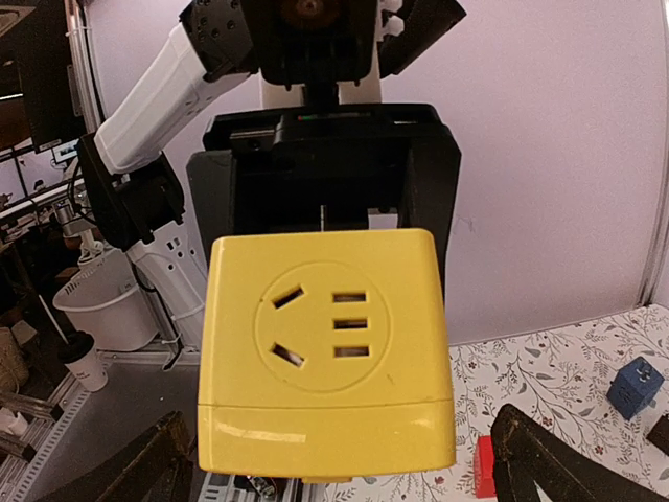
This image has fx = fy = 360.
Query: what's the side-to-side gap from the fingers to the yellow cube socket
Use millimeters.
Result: left 3
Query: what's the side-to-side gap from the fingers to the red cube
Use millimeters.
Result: right 167
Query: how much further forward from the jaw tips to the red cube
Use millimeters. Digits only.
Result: 139
